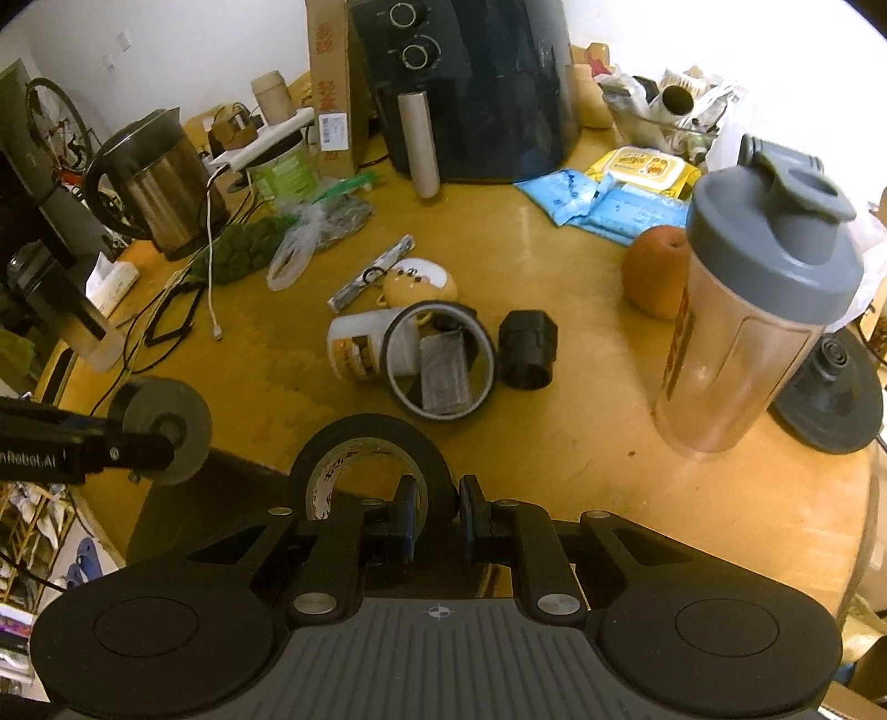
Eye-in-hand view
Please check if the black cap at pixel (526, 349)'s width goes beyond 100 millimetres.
No.
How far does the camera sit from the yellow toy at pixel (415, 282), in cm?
Roughly 35 centimetres.
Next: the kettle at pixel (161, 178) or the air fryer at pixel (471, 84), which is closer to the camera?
The air fryer.
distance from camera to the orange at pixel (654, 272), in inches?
Roughly 11 inches.
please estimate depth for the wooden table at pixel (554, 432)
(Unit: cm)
Roughly 29 centimetres.
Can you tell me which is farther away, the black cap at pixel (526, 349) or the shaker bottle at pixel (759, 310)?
The black cap.
